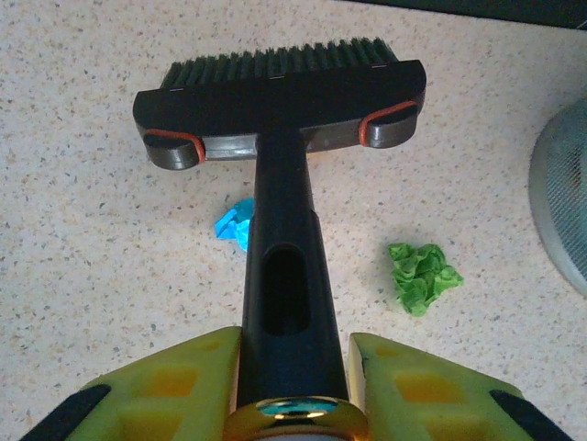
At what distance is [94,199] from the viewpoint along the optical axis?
24.7 centimetres

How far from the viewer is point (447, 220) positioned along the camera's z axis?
303 millimetres

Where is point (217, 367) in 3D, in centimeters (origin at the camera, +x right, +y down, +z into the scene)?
(-1.5, 2.9, 7.1)

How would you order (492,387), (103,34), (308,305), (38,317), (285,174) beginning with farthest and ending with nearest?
(103,34)
(38,317)
(285,174)
(308,305)
(492,387)

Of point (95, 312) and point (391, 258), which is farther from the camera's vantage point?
point (391, 258)

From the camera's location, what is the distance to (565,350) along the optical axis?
310mm

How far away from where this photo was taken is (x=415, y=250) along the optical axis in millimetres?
271

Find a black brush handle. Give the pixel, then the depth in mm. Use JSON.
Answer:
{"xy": [281, 276], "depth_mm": 96}

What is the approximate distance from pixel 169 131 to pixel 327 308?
10.4 cm

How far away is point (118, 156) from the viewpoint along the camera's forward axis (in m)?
0.25

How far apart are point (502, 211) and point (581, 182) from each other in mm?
60

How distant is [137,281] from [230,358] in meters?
0.20

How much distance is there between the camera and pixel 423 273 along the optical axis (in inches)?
10.32

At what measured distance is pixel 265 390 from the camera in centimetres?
7.4

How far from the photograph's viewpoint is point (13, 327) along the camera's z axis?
0.23 meters

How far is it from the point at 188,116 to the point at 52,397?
0.20 metres

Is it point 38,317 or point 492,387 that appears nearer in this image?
point 492,387

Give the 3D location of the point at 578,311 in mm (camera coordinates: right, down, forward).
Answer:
(257, 83, 319)
